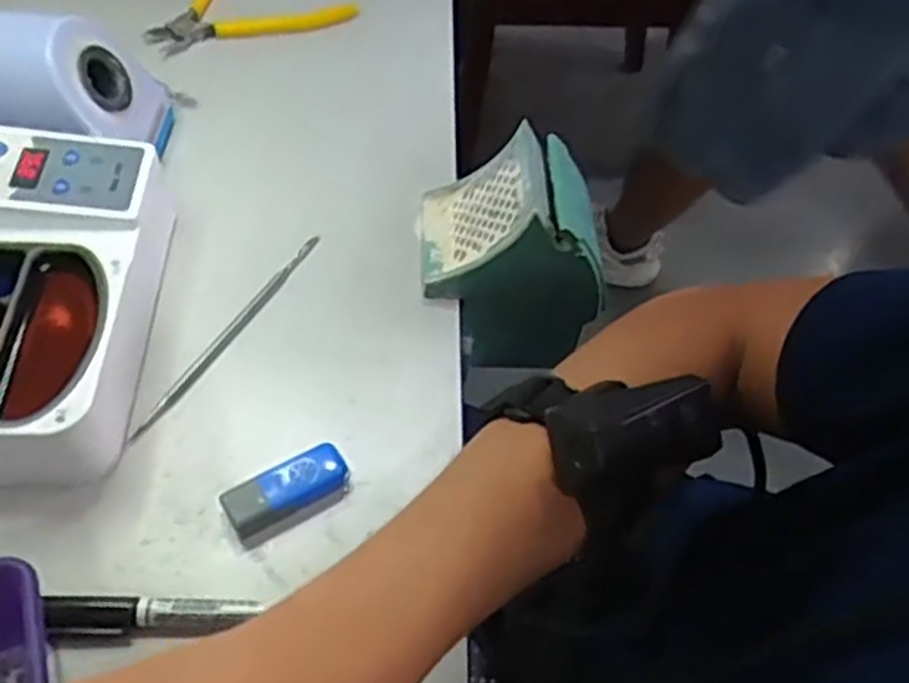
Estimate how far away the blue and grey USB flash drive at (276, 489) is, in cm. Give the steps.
Edge pixels: (230, 524), (346, 463)
Actual size ≈ 6.5 cm
Apparent size = sqrt((346 - 230)^2 + (524 - 463)^2) = 131 px
Focal length ≈ 860 px
Depth = focal length * actual size / apparent size = 860 * 6.5 / 131 = 42.7 cm
